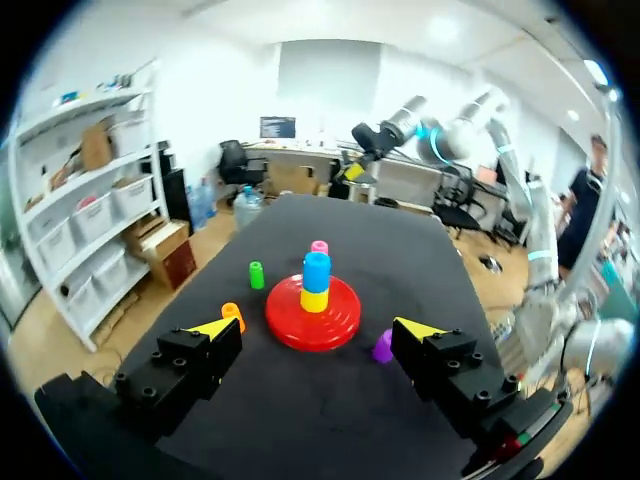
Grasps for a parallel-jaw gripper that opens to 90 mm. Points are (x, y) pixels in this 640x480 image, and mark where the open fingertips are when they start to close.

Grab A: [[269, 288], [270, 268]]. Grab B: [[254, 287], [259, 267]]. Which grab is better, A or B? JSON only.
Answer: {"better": "B", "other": "slips"}

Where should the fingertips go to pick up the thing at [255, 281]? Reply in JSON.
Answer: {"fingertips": [[246, 277], [268, 277]]}

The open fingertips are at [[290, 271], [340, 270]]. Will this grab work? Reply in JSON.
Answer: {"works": true}

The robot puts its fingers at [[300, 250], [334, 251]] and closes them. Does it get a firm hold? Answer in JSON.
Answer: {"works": false, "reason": "misses"}

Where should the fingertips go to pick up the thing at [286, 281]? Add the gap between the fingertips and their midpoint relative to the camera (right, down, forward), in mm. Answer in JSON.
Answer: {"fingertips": [[296, 273], [336, 275]], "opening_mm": 61, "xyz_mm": [-15, 48, 326]}

